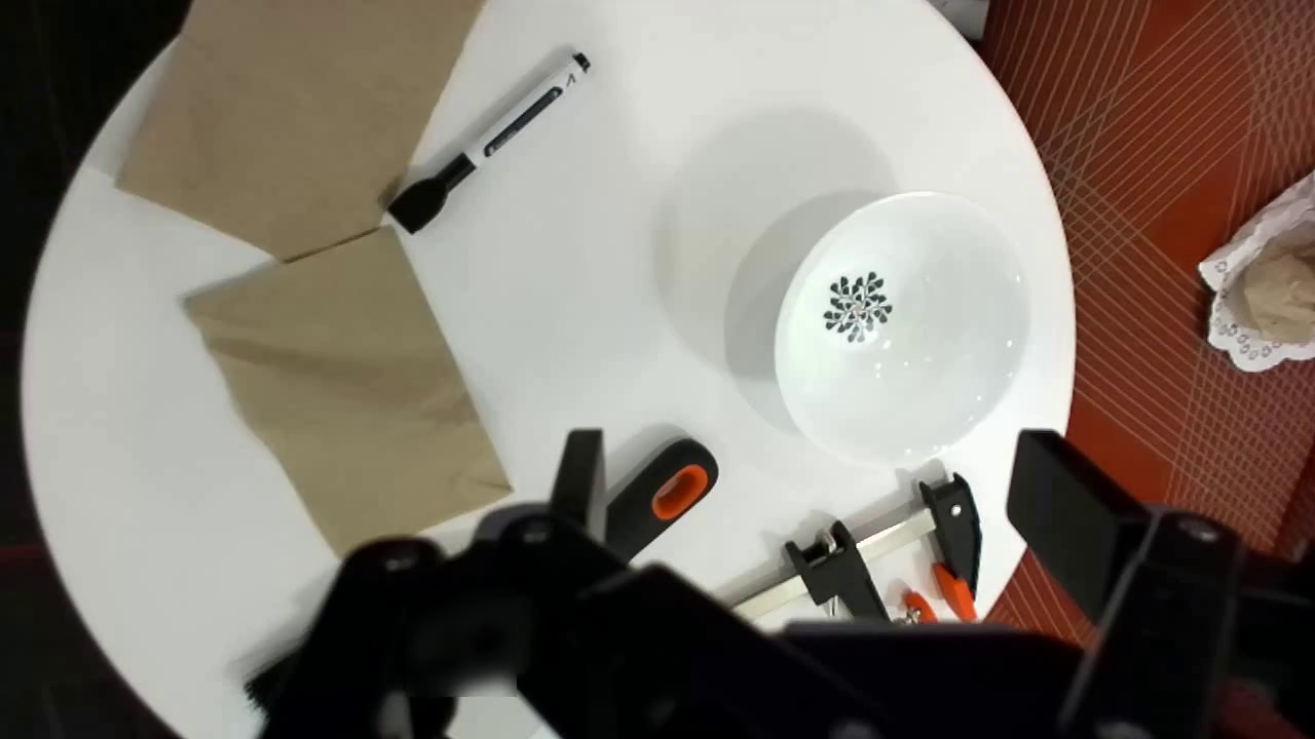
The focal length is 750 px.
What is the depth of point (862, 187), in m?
0.425
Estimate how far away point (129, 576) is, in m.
0.398
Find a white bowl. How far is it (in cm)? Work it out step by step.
Pixel: (901, 324)
Edge pixels: (901, 195), (901, 462)
Size in the image = 462 - 195 = 267 px
Real size: about 14.7 cm
Distance from the camera = focal length * real size / size in the image = 750 * 14.7 / 267 = 41.3 cm
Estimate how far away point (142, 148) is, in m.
0.338
